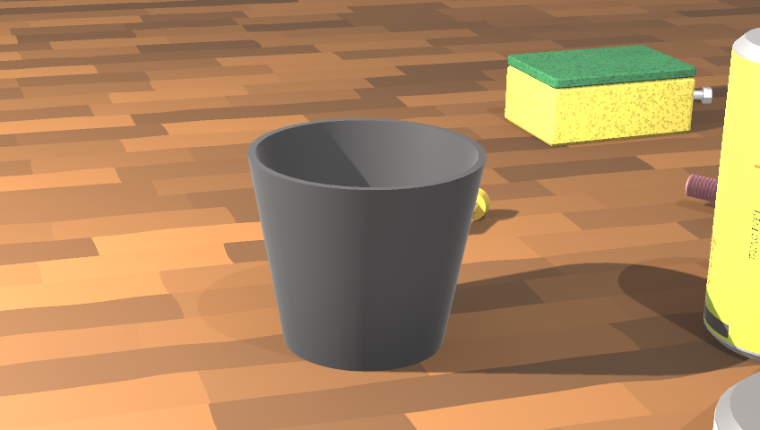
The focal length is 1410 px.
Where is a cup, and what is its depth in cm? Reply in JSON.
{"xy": [365, 243], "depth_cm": 50.6}
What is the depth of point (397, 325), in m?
0.527
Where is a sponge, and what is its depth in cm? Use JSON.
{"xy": [599, 94], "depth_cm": 81.2}
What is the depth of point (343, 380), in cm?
52.8
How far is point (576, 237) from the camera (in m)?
0.674
